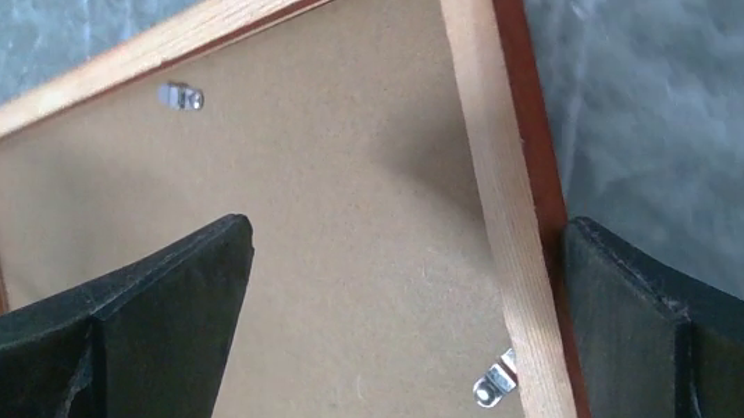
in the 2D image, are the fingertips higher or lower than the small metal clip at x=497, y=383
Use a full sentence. The fingertips are higher in the 2D image.
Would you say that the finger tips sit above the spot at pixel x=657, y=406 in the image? Yes.
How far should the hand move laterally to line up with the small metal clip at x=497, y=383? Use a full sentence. Measured sideways from the fingers, the position of the small metal clip at x=497, y=383 is 1.0 in right.
